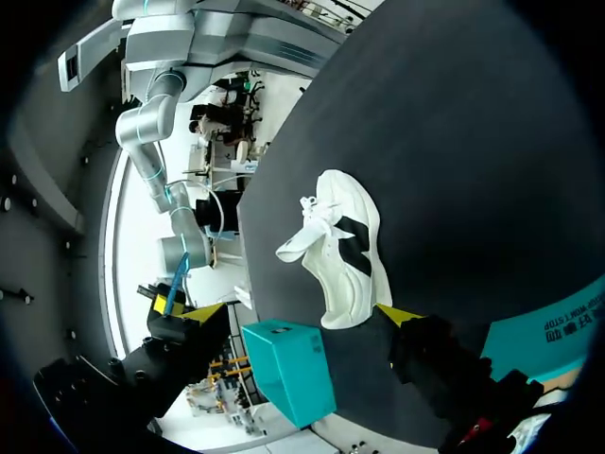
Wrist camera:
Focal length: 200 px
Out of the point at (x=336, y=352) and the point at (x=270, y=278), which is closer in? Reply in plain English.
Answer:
The point at (x=336, y=352), I think.
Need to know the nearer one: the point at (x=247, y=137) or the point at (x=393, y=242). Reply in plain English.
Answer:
The point at (x=393, y=242) is nearer.
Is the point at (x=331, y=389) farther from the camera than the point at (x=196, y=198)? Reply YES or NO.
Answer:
NO.
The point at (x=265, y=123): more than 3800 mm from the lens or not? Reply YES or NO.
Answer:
NO.
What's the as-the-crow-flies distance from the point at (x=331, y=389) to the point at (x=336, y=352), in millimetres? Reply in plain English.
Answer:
About 147 mm.
